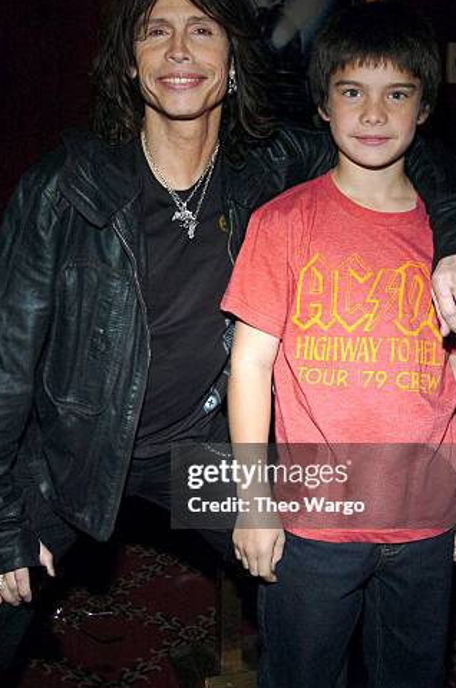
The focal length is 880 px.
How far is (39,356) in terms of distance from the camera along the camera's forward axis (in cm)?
185

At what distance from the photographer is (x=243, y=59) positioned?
198 centimetres

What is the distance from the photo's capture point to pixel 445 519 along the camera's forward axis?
5.64ft

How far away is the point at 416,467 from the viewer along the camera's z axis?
66.4 inches

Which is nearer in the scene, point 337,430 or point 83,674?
point 337,430

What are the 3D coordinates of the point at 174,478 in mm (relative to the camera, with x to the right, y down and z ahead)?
(-127, 317, 2078)

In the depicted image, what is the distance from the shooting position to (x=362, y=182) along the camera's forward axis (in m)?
1.72

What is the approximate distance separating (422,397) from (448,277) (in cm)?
25

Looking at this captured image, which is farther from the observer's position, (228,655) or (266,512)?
(228,655)

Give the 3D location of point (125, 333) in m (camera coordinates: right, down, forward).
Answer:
(-0.21, -0.02, 1.83)

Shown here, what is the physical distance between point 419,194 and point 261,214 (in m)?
0.34

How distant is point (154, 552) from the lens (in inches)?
133

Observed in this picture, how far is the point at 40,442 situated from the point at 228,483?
463mm

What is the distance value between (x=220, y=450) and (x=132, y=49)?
3.09 feet

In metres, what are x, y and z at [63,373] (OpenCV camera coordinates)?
(-0.35, 0.06, 1.87)

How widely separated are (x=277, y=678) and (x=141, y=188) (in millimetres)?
1045

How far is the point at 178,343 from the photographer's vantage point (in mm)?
1966

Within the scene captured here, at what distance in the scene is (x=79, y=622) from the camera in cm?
281

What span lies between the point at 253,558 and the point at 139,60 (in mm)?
1078

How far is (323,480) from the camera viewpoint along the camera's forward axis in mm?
1687

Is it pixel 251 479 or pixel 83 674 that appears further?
pixel 83 674
